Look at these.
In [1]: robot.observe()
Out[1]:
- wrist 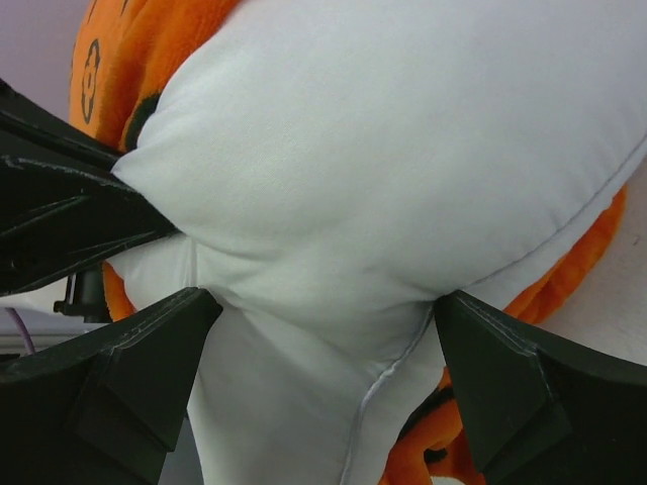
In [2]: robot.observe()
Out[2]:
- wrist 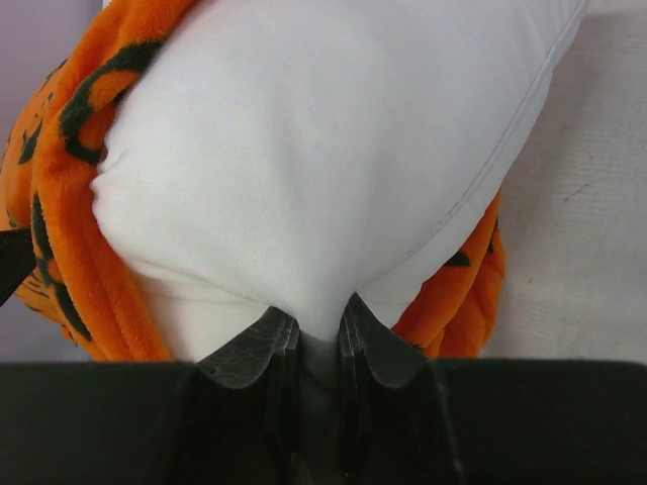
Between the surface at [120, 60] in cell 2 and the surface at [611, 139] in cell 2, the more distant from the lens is the surface at [611, 139] in cell 2.
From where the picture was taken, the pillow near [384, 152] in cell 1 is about 12cm away.
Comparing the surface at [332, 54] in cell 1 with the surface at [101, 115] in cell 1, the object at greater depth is the surface at [101, 115] in cell 1.
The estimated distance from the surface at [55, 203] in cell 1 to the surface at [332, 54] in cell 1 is 11cm.
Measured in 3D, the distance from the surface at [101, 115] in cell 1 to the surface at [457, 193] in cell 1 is 13cm.
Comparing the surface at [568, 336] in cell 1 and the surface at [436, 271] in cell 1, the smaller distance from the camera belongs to the surface at [436, 271] in cell 1.
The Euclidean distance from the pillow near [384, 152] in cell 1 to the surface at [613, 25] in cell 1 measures 9cm.
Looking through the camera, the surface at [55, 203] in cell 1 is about 14cm away.
